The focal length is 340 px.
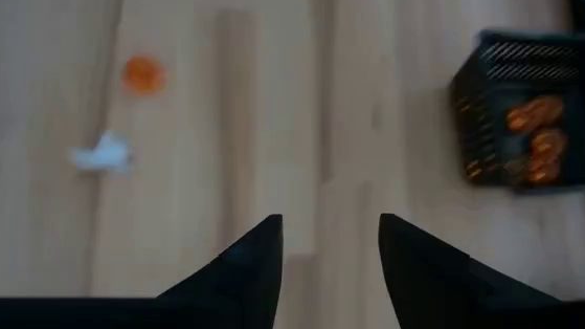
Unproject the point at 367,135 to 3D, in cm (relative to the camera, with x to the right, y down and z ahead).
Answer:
(5.6, -2.1, 25.5)

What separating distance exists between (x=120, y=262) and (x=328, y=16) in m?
0.230

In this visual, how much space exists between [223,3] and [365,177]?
167 millimetres

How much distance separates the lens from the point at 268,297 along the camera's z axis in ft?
0.263

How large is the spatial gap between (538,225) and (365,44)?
0.200 meters

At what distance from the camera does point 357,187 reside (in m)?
0.244

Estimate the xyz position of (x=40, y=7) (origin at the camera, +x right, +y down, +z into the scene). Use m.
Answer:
(-0.169, -0.105, 0.230)

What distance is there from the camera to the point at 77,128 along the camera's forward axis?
0.715 feet

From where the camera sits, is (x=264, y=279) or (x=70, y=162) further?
(x=70, y=162)

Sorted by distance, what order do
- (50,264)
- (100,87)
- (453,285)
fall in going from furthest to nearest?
(100,87), (50,264), (453,285)

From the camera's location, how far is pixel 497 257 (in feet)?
0.829

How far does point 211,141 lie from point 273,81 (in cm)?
6.4

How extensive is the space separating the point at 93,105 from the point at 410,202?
0.228m

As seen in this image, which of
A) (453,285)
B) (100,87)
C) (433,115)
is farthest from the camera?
(433,115)

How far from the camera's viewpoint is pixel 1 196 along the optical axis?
0.660 ft

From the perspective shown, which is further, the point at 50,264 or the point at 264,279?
the point at 50,264

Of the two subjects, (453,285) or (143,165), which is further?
(143,165)

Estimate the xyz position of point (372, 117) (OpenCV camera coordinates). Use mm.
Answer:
(60, -35, 259)

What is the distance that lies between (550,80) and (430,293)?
11.96 inches

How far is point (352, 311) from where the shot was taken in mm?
224

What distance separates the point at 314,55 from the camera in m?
0.261

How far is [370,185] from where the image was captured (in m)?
0.246

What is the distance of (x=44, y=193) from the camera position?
20.6cm
